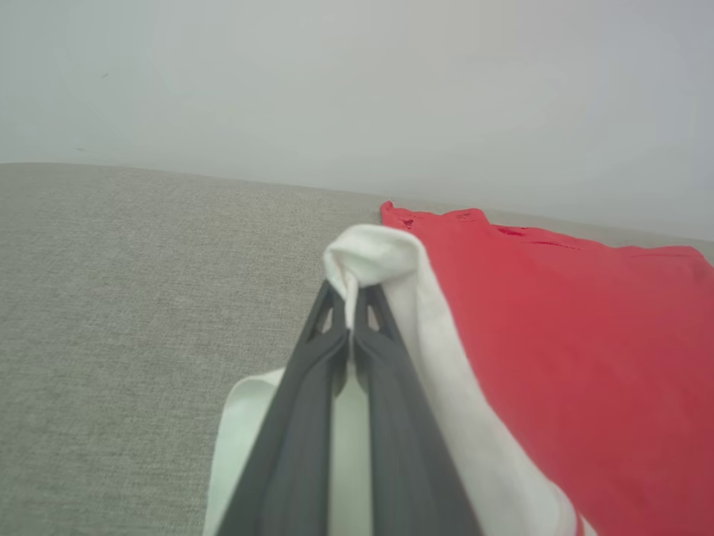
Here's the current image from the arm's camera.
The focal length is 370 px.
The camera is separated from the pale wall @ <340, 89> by 0.49 meters.
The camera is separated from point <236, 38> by 0.45 meters.
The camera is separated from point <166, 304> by 0.23 meters.
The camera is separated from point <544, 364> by 0.23 meters.
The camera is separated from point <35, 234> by 0.27 meters.
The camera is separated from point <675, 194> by 0.60 meters.
